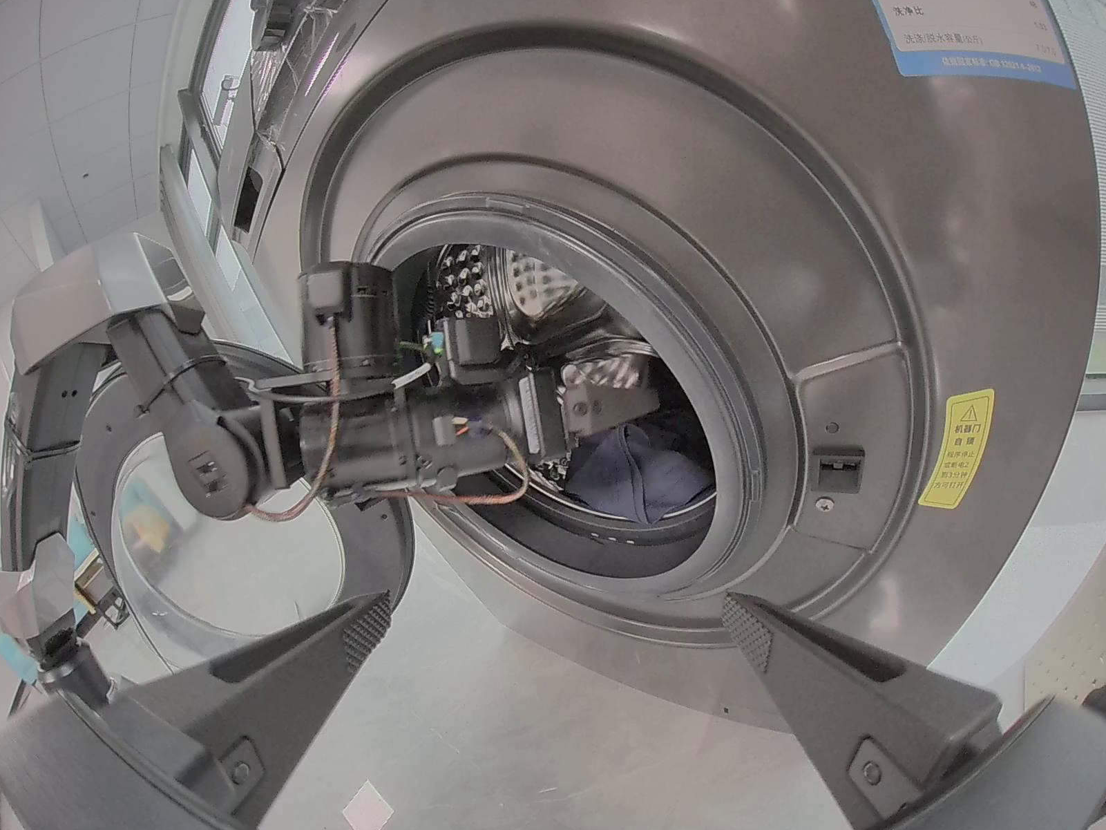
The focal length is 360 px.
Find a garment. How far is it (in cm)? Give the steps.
Pixel: (628, 470)
Opposite edges: (616, 515), (664, 430)
Apparent size = √((664 - 616)² + (515 - 430)²) = 98 px
Actual size ≈ 10.0 cm
Depth = focal length · actual size / apparent size = 360 · 10.0 / 98 = 36.7 cm
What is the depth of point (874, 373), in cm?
9.7
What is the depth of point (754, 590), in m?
0.197
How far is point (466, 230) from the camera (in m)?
0.154
